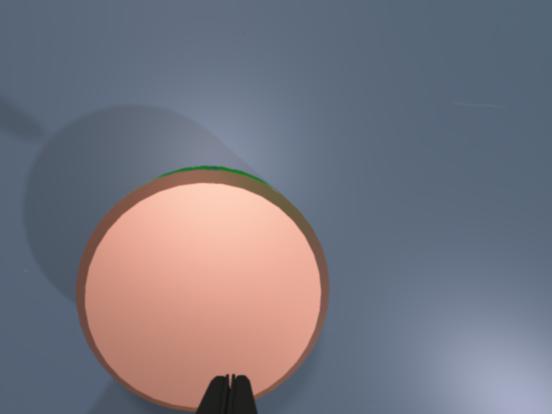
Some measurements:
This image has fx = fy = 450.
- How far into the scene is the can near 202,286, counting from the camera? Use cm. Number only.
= 14.7
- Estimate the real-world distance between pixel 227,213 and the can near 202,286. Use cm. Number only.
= 2.6
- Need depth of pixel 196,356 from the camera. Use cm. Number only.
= 15.0
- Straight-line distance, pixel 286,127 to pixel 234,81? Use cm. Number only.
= 2.7
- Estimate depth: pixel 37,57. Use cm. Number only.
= 16.3
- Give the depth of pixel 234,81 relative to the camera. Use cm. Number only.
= 17.3
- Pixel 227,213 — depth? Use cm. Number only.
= 14.5
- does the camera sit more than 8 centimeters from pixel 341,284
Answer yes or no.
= yes
